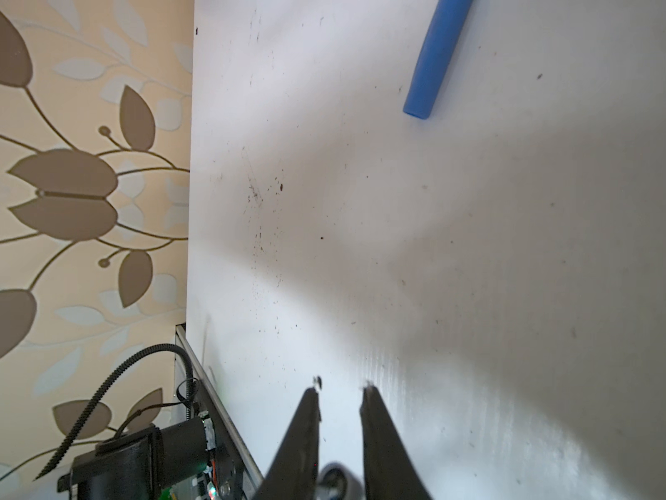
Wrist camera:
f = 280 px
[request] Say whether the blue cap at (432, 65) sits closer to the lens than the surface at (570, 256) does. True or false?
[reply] False
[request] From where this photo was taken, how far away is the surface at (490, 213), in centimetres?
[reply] I'd say 11.4 cm.
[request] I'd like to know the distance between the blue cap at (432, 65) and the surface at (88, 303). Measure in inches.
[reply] Close to 27.1 in.
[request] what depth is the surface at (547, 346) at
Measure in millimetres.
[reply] The camera is 100 mm from the surface at (547, 346).
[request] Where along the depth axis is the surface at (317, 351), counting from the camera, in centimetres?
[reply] Maybe 21.4 cm.
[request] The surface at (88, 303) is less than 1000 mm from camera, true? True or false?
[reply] True
